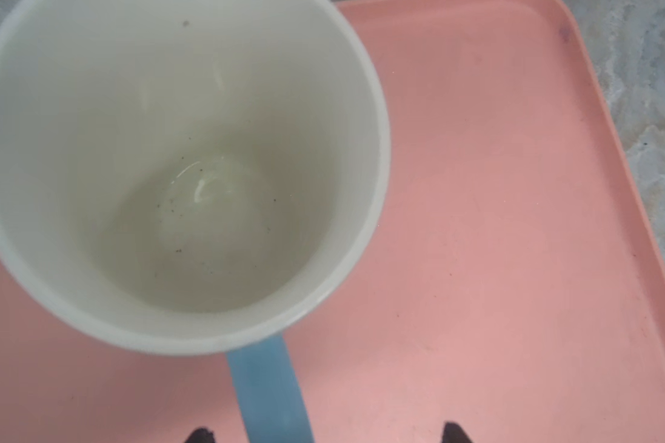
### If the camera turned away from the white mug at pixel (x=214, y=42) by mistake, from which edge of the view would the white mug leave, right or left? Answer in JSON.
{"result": "left"}

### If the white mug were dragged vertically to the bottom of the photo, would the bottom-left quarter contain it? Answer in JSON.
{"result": "yes"}

